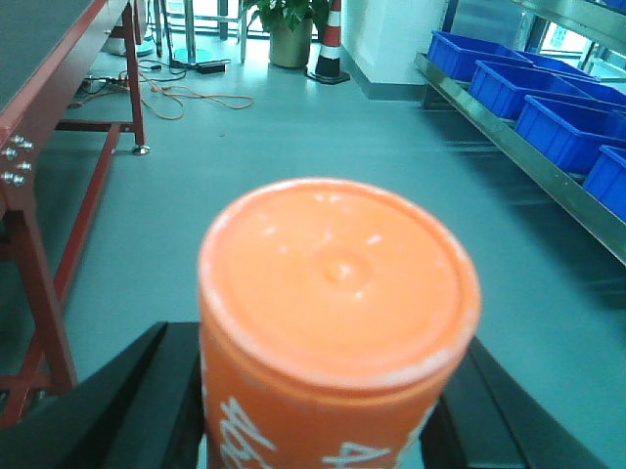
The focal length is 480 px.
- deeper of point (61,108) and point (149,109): point (149,109)
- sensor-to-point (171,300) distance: 1.5 m
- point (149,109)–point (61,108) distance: 1.6 m
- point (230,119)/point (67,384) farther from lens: point (230,119)
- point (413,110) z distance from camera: 3.0 m
